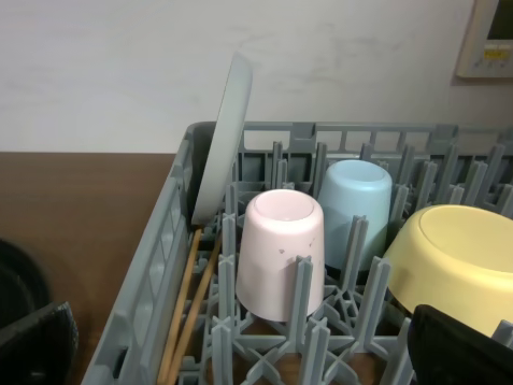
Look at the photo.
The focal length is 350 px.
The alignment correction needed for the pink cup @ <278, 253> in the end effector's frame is 2.6 centimeters right and 6.9 centimeters down.
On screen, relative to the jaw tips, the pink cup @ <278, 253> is higher.
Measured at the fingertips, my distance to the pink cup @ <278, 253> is 15.2 centimeters.
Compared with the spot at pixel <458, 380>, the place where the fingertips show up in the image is higher.
